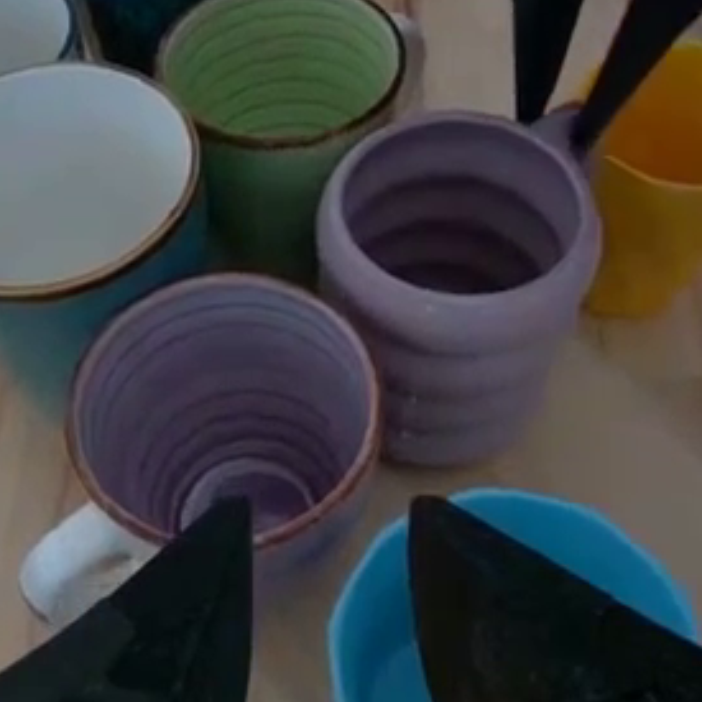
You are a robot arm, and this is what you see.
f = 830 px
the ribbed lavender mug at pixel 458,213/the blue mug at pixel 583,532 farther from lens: the ribbed lavender mug
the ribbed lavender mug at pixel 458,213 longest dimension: 12 cm
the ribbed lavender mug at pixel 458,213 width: 8 cm
